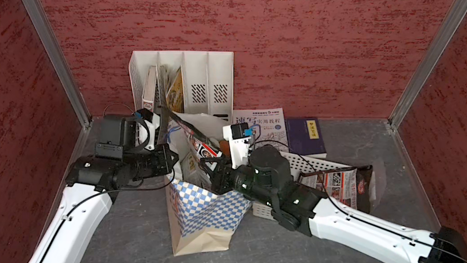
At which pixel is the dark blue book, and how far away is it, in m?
(304, 135), 1.206 m
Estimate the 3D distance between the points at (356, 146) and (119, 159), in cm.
87.8
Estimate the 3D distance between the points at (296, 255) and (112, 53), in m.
0.85
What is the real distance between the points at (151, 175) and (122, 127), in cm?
14.3
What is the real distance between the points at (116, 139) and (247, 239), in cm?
52.6
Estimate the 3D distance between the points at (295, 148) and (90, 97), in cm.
77.0
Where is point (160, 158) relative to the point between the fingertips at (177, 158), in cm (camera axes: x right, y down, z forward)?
-1.8, -0.3, -10.5
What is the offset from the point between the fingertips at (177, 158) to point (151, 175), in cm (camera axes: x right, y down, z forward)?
-4.0, 3.3, -9.5
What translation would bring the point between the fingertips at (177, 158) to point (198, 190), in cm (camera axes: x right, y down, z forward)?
5.6, 6.7, -7.1
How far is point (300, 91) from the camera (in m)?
1.17
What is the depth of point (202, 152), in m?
0.74
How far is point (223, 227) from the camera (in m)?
0.84
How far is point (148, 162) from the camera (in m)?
0.65
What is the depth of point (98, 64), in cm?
109.1
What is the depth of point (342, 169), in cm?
99.2
